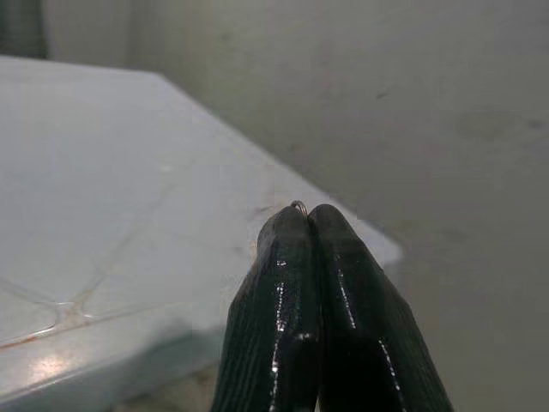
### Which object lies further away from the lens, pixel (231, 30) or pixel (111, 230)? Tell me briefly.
pixel (231, 30)

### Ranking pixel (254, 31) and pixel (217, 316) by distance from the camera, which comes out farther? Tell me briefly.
Farther: pixel (254, 31)

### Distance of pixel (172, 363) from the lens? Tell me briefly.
Pixel (172, 363) sits about 203 mm away.

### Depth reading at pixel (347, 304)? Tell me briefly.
About 62 mm from the camera.

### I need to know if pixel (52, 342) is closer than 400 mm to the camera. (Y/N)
Y

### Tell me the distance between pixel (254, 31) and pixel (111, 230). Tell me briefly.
Around 740 mm, point to point.

